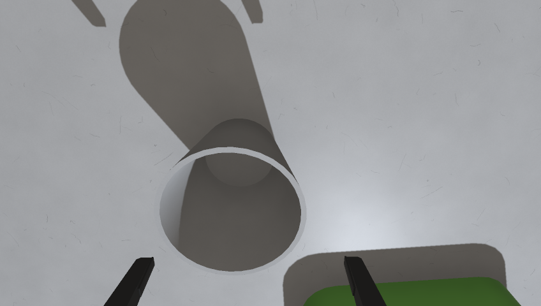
* **sensor-to-spot at (418, 247) distance:** 30.2 cm.
* **the spot at (27, 279) distance from lens:** 30.7 cm.
* **Euclidean the cup seen at (231, 202)–the spot at (322, 19):** 14.1 cm.
